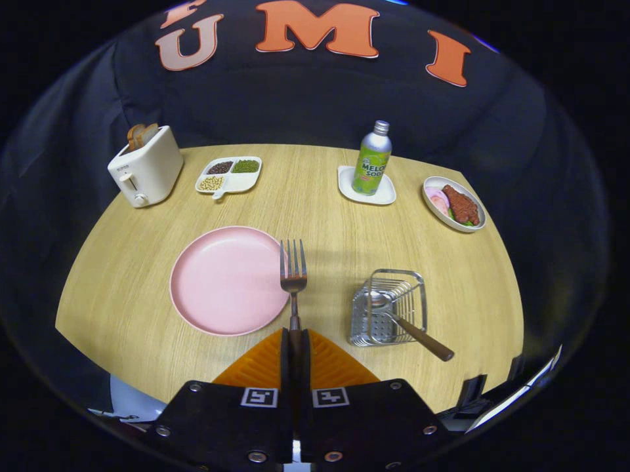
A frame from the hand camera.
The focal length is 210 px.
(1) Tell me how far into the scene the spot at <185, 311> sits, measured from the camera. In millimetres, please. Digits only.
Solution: 265
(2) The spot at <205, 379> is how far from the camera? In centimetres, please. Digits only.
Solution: 20.8
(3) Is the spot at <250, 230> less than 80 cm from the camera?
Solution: yes
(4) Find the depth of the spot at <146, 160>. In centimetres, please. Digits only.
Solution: 32.3
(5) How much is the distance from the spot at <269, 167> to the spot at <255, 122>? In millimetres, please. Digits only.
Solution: 269
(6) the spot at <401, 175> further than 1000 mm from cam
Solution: no
